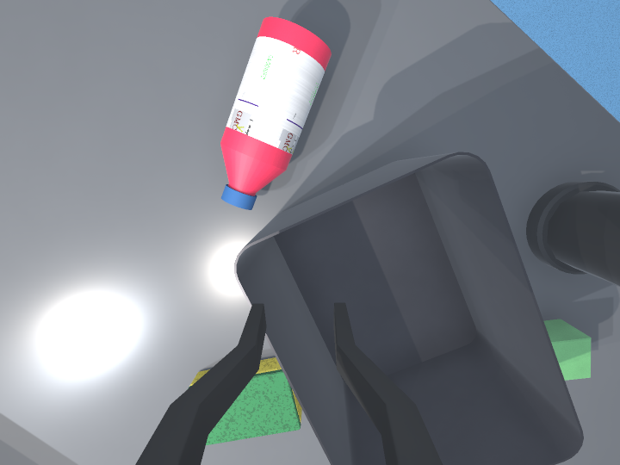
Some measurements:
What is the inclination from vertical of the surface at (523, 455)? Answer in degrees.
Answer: Approximately 0°
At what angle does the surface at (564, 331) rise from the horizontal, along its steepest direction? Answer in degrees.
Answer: Approximately 90°
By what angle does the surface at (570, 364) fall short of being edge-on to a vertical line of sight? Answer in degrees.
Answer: Approximately 90°
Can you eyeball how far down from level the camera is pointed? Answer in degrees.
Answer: Approximately 79°
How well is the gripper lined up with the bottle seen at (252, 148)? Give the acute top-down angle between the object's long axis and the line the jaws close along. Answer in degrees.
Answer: Approximately 67°
